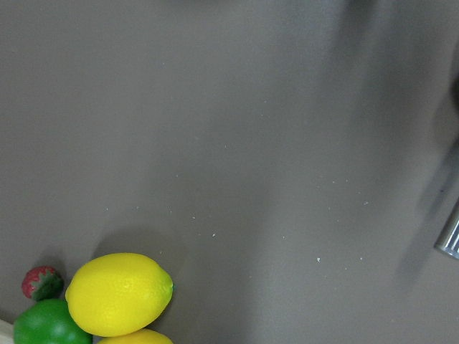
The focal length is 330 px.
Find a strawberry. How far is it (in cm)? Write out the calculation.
Pixel: (41, 283)
Endpoints: (38, 267), (45, 298)
Apparent span = sqrt((45 - 38)^2 + (298 - 267)^2) = 32 px
Actual span: about 3.0 cm
Distance from the camera = focal length * actual span / apparent span = 330 * 3.0 / 32 = 30.9 cm
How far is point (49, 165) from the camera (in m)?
0.328
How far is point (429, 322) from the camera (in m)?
0.288
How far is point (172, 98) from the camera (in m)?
0.312
